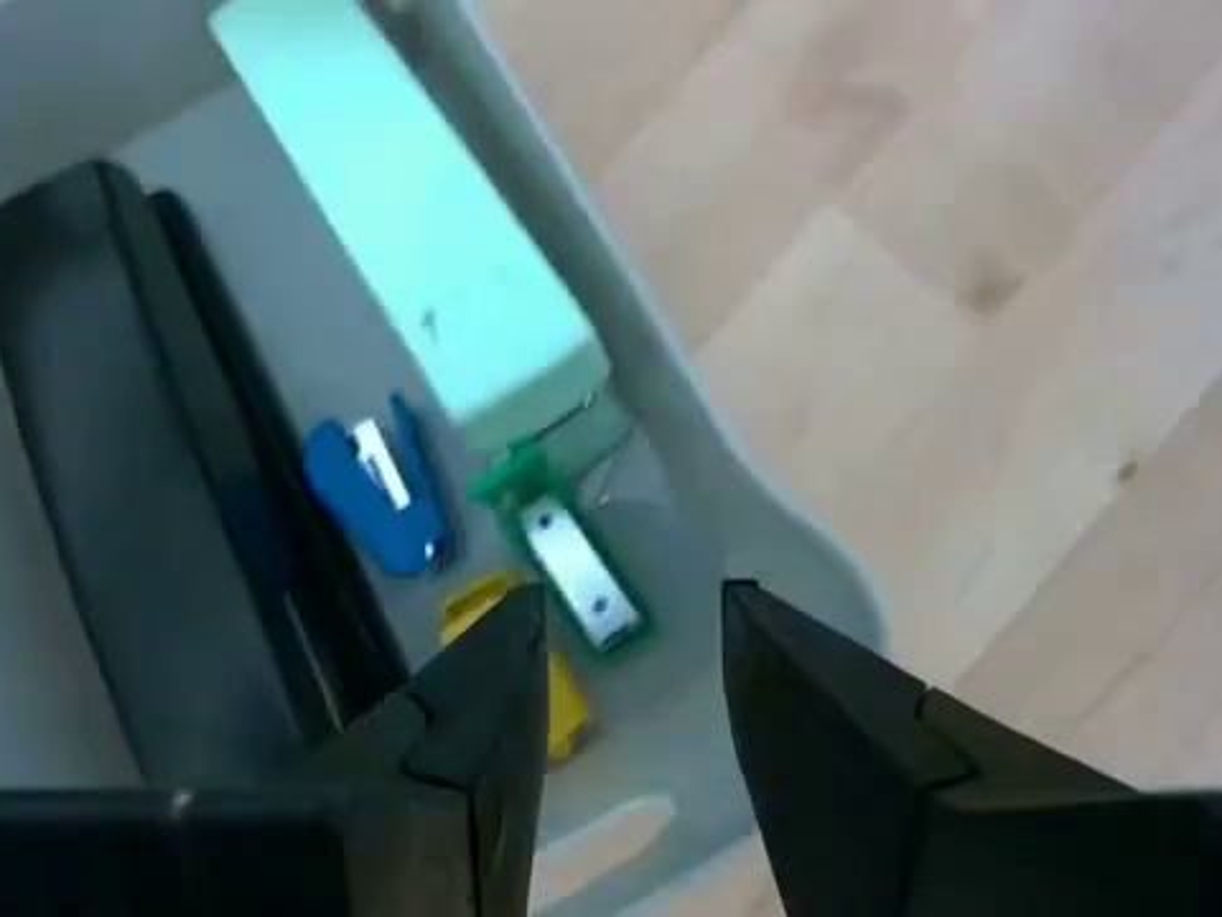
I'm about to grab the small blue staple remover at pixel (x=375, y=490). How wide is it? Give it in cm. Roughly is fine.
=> Approximately 2 centimeters.
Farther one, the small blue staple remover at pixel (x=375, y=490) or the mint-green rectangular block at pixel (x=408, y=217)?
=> The small blue staple remover is deeper.
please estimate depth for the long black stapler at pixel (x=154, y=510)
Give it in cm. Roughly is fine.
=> I'd estimate 14 centimeters.
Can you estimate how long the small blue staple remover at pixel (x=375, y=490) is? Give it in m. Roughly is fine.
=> around 0.03 meters
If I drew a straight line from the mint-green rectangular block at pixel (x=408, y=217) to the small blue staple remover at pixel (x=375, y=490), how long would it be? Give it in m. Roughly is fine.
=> 0.06 meters
